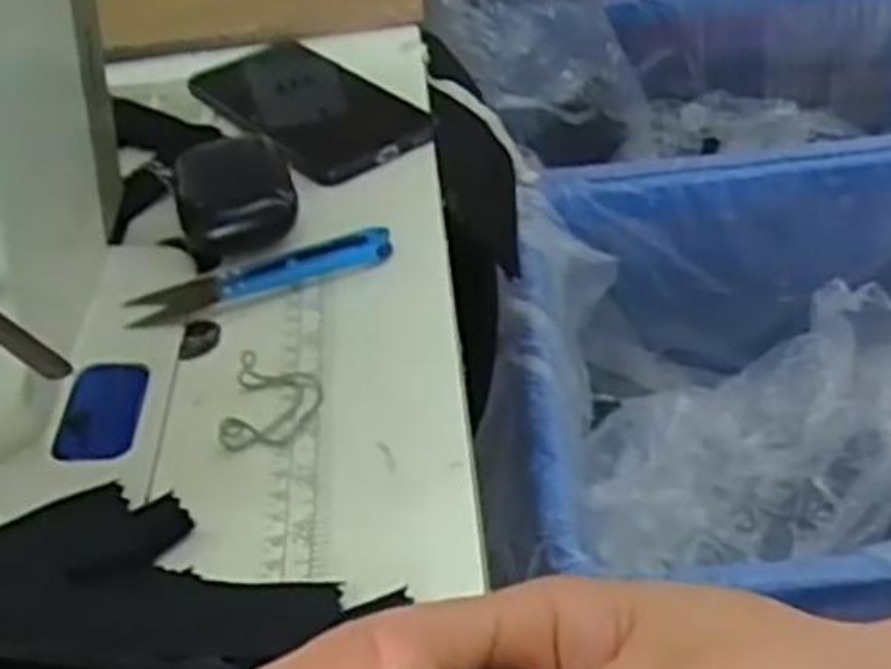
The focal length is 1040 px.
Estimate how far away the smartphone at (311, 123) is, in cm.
59.1
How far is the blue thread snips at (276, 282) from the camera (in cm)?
45.7
